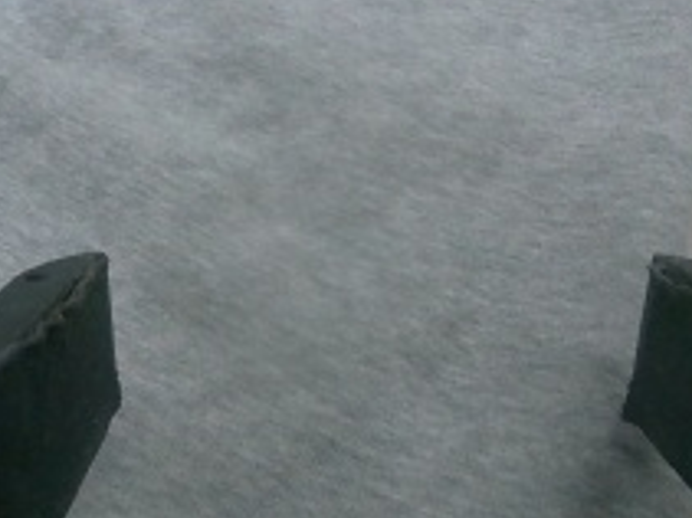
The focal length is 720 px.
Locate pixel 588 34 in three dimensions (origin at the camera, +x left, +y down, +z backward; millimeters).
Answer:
(-55, -51, -164)

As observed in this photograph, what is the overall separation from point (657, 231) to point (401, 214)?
48mm

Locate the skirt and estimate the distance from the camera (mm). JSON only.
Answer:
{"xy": [270, 178], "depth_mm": 145}

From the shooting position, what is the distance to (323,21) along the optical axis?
0.543ft

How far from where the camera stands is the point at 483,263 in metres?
0.137

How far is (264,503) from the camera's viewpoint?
0.383 ft

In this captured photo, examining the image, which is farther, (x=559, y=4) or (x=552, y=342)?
(x=559, y=4)

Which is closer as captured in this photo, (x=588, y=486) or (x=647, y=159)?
(x=588, y=486)

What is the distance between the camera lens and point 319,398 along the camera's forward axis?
4.91 inches

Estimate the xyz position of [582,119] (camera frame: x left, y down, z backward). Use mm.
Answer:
(-50, -29, -152)

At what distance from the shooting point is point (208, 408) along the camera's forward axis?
0.406ft

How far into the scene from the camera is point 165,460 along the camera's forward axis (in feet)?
0.392

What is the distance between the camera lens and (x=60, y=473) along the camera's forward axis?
3.01 inches

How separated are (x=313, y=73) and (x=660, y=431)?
10.3 centimetres

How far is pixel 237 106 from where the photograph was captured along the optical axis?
0.504 ft

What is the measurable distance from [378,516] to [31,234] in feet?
0.280

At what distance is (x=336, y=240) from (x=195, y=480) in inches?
2.00

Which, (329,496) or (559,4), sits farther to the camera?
(559,4)
